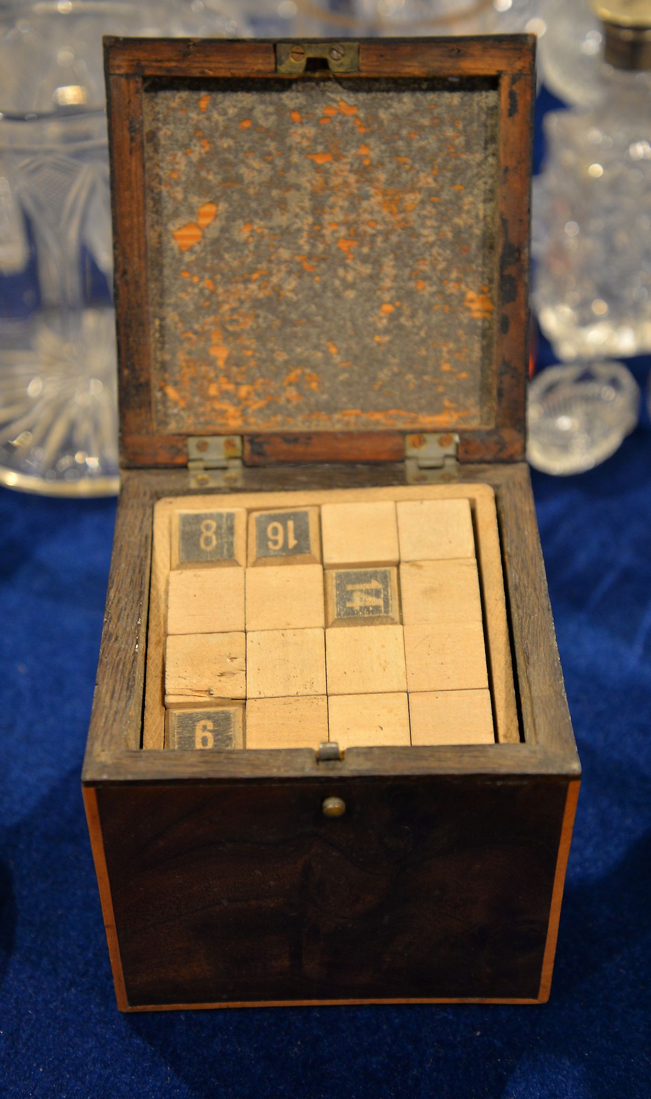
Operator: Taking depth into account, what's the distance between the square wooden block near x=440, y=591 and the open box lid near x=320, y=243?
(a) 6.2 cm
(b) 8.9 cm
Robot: (b)
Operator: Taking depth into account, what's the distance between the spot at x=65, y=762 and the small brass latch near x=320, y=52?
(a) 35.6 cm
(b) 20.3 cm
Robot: (b)
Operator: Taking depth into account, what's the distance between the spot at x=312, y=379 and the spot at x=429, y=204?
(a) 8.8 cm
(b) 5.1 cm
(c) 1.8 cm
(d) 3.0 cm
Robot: (b)
